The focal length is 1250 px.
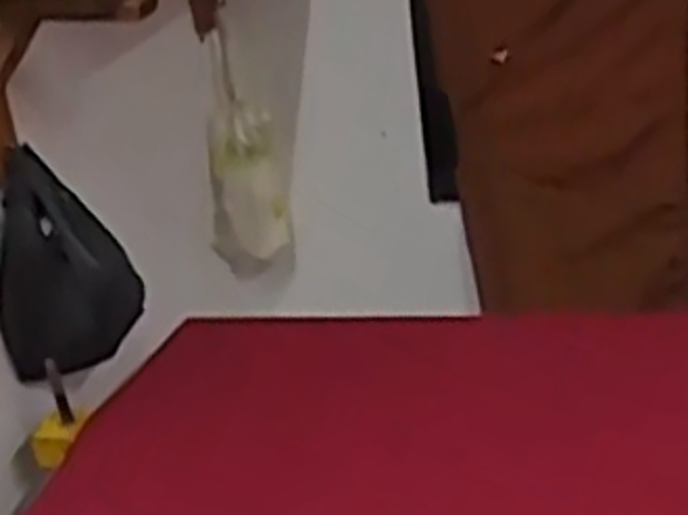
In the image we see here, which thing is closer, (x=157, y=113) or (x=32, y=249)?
(x=32, y=249)

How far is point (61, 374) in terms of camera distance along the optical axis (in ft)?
4.389

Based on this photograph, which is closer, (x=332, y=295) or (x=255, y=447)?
(x=255, y=447)

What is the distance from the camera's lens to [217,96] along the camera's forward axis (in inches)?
67.39

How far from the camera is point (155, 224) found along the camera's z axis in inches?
68.55

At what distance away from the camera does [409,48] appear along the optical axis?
1.662 metres

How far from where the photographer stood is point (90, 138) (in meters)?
1.662

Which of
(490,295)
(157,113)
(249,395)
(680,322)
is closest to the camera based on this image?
(680,322)

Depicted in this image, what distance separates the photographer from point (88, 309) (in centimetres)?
130.9

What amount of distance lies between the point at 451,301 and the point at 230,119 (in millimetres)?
430

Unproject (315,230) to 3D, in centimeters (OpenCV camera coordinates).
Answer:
(-4.1, -3.9, 182.5)

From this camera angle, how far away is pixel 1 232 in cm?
130.0

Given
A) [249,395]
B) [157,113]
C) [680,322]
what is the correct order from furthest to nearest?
[157,113]
[249,395]
[680,322]

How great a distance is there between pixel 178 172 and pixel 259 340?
0.424 meters

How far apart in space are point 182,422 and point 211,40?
54.3cm

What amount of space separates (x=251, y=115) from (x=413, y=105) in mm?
225

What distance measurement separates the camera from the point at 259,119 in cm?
173.4

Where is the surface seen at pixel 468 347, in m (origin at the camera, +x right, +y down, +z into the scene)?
(0.131, 0.095, 1.315)

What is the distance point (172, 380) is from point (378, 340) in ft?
0.853

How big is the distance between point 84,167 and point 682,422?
86.5 cm

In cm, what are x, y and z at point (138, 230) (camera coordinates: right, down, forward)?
(-28.6, -3.7, 174.2)

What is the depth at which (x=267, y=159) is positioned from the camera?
176.7 cm
